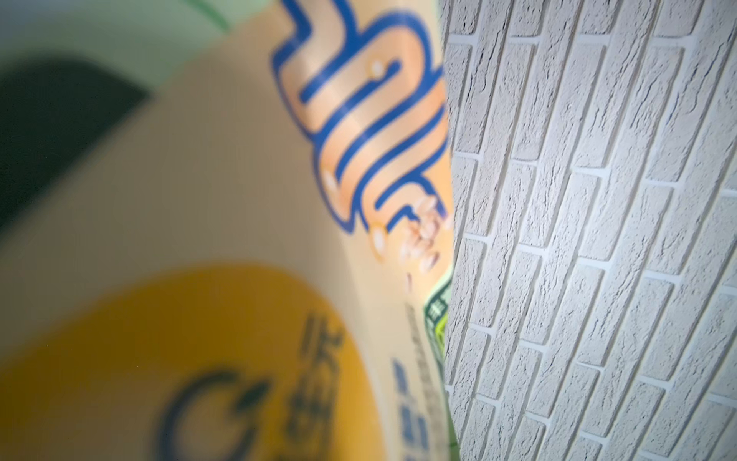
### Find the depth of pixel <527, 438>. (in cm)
53.4 centimeters

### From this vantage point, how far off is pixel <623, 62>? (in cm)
38.5 centimeters

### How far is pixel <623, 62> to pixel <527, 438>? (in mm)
655 millimeters

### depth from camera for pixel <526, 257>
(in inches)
18.6 inches

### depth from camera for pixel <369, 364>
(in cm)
7.1 centimeters

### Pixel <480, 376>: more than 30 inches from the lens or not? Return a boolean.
false

